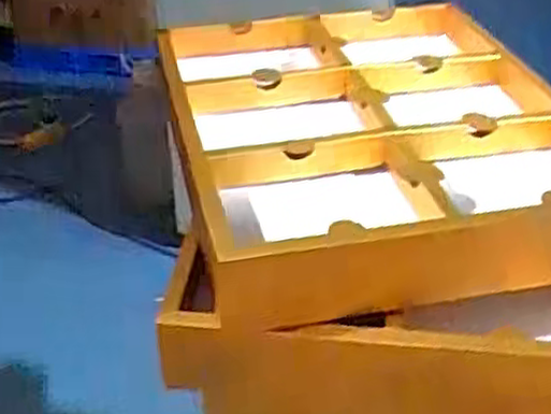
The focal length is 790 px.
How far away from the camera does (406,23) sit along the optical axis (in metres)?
0.968

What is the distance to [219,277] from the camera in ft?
2.008

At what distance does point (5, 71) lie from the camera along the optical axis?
7.441ft

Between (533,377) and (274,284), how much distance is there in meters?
0.223

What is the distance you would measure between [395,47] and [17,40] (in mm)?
1465

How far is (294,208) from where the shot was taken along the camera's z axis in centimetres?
74.8

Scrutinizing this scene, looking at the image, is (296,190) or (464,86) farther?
(464,86)

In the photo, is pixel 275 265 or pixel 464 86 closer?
pixel 275 265

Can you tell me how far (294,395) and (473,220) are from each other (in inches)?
8.44

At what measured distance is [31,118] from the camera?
7.603 feet

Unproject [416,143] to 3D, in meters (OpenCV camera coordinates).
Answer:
(0.133, -0.060, 0.744)

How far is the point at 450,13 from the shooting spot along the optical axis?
997 mm

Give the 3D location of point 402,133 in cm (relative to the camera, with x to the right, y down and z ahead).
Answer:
(11.8, -6.8, 73.6)

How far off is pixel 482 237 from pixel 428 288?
61 mm

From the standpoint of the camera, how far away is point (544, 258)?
2.146 feet

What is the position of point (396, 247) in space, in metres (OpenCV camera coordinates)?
(0.093, 0.031, 0.610)

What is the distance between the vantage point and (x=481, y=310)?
673mm

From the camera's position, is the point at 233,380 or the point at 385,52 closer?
the point at 233,380

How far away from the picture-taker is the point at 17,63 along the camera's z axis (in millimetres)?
2176

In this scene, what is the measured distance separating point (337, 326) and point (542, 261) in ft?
0.588

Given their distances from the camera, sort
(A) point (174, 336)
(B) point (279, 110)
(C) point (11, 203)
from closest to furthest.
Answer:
(A) point (174, 336) → (B) point (279, 110) → (C) point (11, 203)

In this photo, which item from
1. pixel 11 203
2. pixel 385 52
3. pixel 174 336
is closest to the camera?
pixel 174 336

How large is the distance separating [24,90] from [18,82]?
0.157ft
